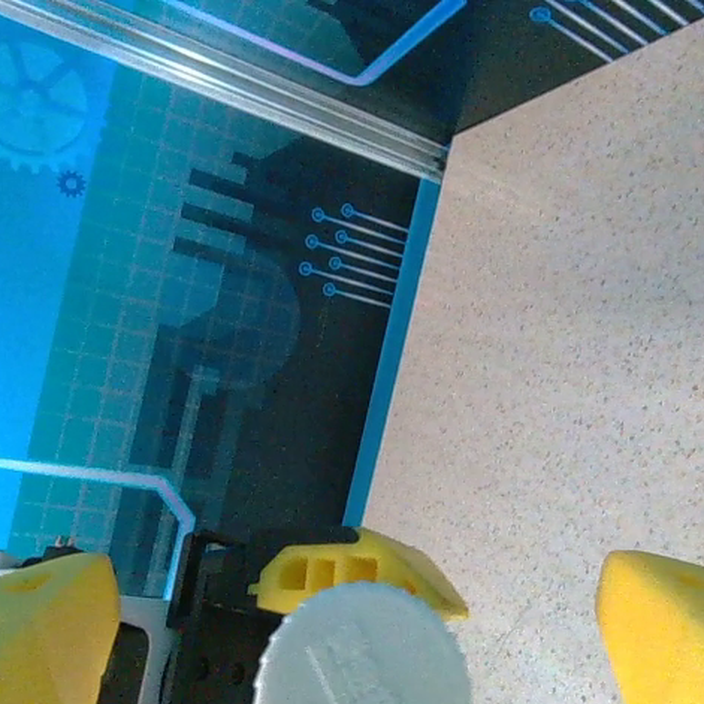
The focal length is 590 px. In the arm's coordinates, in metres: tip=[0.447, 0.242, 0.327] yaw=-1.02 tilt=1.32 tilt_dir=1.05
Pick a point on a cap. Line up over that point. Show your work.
Cap: at (363, 664)
Where the gripper would land: right of the picture
Error right in the picture ≈ -0.027 m
Error up in the picture ≈ -0.009 m
Picture right, in the arm's axes = (cos(yaw), sin(yaw)) = (cos(-1.02), sin(-1.02)) = (0.523, -0.852)
Picture up, in the arm's axes = (-sin(yaw), cos(yaw)) = (0.852, 0.523)
Move = error right × picture right + error up × picture up = -0.027 × (0.523, -0.852) + (-0.009) × (0.852, 0.523) = (-0.022, 0.018) m
New position = tip + move = (0.447, 0.242) + (-0.022, 0.018) = (0.425, 0.260) m
Length of the move = √((-0.022)² + 0.018²) = 0.028 m
Already lined up (within 0.02 m)? 0.028 ≥ 0.02, so no
